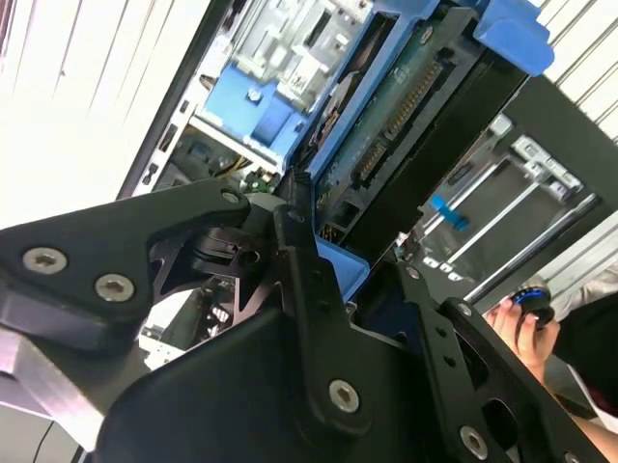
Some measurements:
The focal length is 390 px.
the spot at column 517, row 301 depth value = 23.0 inches
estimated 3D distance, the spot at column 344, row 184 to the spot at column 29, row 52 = 18.3 inches
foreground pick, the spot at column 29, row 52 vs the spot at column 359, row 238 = the spot at column 359, row 238
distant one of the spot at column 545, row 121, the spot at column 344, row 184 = the spot at column 545, row 121
